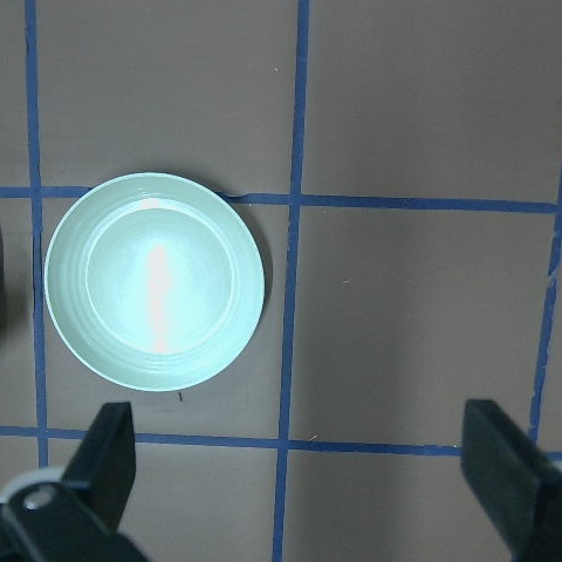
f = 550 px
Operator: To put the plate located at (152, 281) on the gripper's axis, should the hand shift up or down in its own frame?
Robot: down
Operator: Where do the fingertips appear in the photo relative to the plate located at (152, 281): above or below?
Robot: below
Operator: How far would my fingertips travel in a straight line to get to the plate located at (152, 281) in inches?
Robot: 14.5
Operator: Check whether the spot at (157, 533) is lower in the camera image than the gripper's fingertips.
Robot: yes
